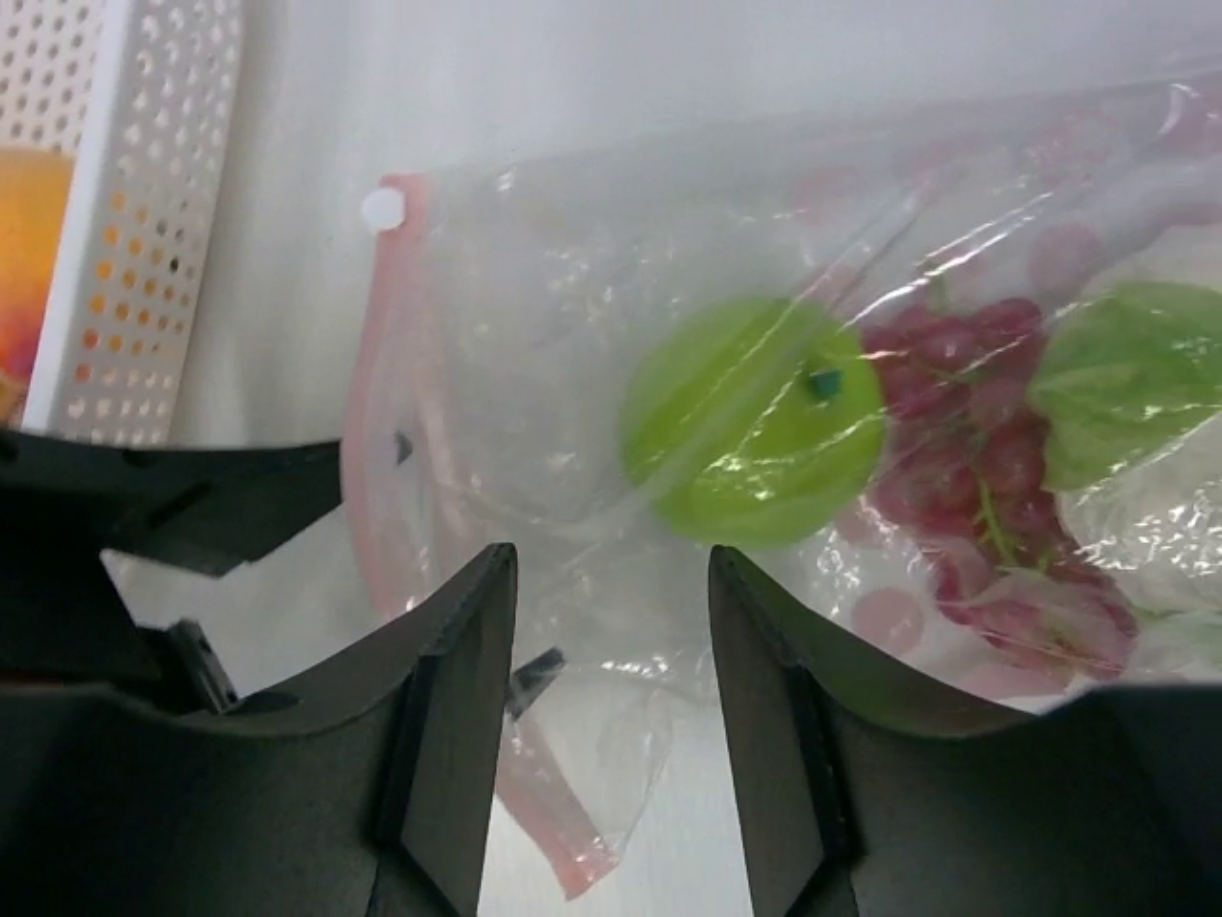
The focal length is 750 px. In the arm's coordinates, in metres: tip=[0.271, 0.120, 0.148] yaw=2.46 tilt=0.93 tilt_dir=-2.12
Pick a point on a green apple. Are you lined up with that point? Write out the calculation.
Green apple: pixel (753, 425)
Going straight down, the gripper lands at: (677, 534)
Error right in the image ~ 0.029 m
Error up in the image ~ 0.035 m
Image right, in the arm's axes = (cos(yaw), sin(yaw)) = (cos(2.46), sin(2.46)) = (-0.777, 0.630)
Image up, in the arm's axes = (-sin(yaw), cos(yaw)) = (-0.630, -0.777)
Move = error right * image right + error up * image up = 0.029 * (-0.777, 0.630) + 0.035 * (-0.630, -0.777) = (-0.045, -0.009) m
New position = tip + move = (0.271, 0.120) + (-0.045, -0.009) = (0.226, 0.111) m
Length of the move = sqrt((-0.045)**2 + (-0.009)**2) = 0.046 m
Lined up (within 0.02 m)? 0.046 >= 0.02, so no
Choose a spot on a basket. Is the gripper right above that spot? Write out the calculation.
Basket: pixel (117, 85)
Going straight down, the gripper lands at: (677, 534)
Error right in the image ~ -0.158 m
Error up in the image ~ 0.139 m
Image right, in the arm's axes = (cos(yaw), sin(yaw)) = (cos(2.46), sin(2.46)) = (-0.777, 0.630)
Image up, in the arm's axes = (-sin(yaw), cos(yaw)) = (-0.630, -0.777)
Move = error right * image right + error up * image up = -0.158 * (-0.777, 0.630) + 0.139 * (-0.630, -0.777) = (0.035, -0.208) m
New position = tip + move = (0.271, 0.120) + (0.035, -0.208) = (0.306, -0.088) m
Length of the move = sqrt(0.035**2 + (-0.208)**2) = 0.211 m
Lined up (within 0.02 m)? 0.211 >= 0.02, so no
